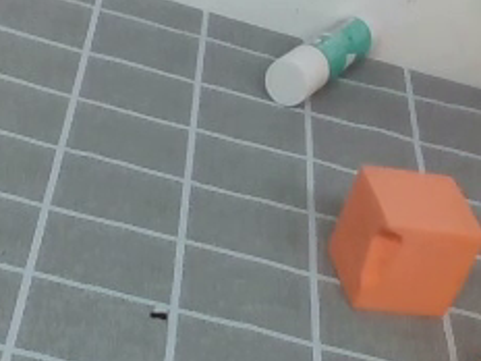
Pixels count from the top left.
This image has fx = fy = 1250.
Which half of the frame is the better place to drop a tool that must not touch the orange cube at (407, 243), right or left? Answer: left
Taking max over x of the image's centre point and the orange cube at (407, 243), which would be picked, the centre or the object? Answer: the object
